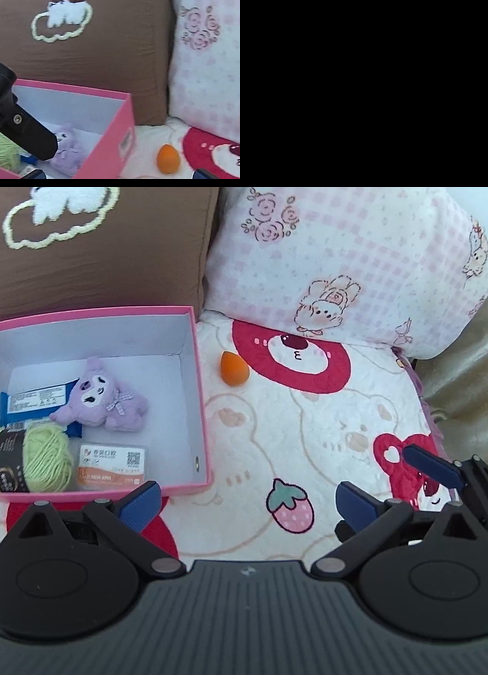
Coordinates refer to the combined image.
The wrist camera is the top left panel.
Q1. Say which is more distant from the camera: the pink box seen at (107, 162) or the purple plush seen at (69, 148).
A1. the purple plush

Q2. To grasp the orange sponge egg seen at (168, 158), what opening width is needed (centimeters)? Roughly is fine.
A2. 4 cm

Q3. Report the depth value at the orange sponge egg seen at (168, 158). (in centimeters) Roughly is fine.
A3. 41 cm

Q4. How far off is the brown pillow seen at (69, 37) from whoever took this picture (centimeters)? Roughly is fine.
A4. 47 cm

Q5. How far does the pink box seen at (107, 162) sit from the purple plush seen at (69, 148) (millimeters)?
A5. 101 mm

